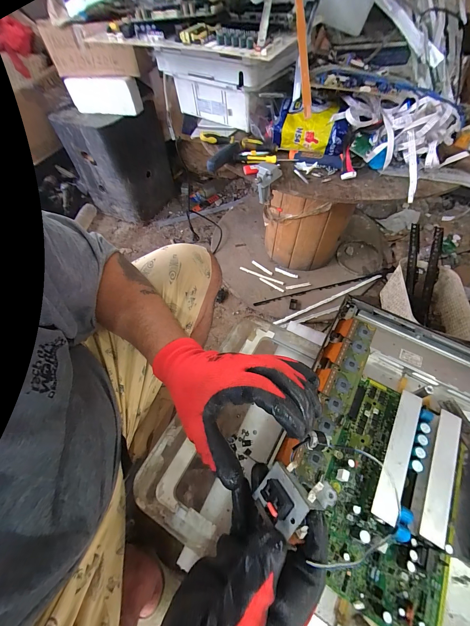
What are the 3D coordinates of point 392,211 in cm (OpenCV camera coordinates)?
(73.4, -47.3, 121.7)

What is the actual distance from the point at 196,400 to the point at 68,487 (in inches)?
7.22

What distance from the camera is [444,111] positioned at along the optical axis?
0.48 metres

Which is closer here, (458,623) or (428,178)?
(458,623)

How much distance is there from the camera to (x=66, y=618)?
291 millimetres

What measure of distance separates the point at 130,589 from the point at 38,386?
475 millimetres

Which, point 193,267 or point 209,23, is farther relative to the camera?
point 209,23

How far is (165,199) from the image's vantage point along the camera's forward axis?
1.26 m

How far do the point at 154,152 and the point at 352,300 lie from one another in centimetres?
100.9

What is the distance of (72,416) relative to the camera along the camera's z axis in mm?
301

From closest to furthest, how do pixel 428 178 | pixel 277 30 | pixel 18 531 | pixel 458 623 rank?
pixel 18 531
pixel 458 623
pixel 277 30
pixel 428 178

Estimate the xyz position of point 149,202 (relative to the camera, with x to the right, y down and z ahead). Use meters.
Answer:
(-0.398, -0.516, 1.219)

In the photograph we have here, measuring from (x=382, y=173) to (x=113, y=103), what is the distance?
3.053ft

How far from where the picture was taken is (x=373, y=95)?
52.0 cm

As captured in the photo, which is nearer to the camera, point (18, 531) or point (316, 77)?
point (18, 531)

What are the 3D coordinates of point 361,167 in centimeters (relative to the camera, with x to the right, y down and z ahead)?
(27.7, -31.8, 56.9)

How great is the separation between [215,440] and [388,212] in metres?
1.36

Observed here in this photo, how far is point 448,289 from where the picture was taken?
0.86 metres

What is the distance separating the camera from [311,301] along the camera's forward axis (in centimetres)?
95.7

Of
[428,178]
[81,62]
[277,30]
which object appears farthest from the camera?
[81,62]

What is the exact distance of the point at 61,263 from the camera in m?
0.28

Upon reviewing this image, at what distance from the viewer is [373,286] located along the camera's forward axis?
0.98 meters

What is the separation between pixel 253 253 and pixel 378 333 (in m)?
0.66
